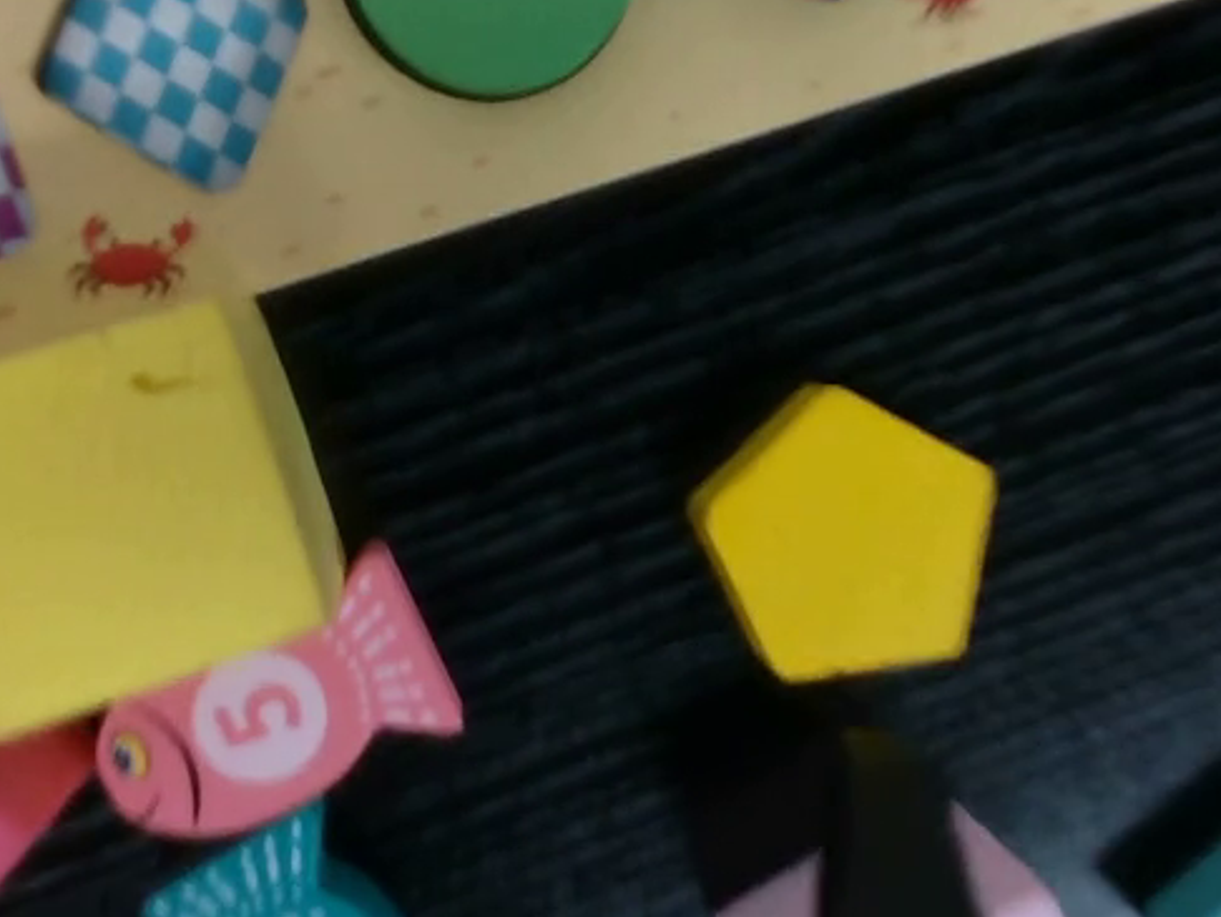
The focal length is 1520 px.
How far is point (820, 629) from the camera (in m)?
0.179
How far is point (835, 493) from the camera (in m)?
0.178
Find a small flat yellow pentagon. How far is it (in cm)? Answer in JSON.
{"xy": [845, 533], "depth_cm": 17.9}
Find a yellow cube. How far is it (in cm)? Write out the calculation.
Position in the image: (96, 508)
Edges: (57, 343), (175, 679)
Apparent size = √((175 − 57)² + (679 − 343)²) = 356 px
True size ≈ 3.4 cm
Depth = focal length × true size ÷ apparent size = 1520 × 3.4 ÷ 356 = 14.5 cm
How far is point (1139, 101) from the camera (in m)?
0.192
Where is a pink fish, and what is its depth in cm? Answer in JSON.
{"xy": [275, 709], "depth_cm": 17.4}
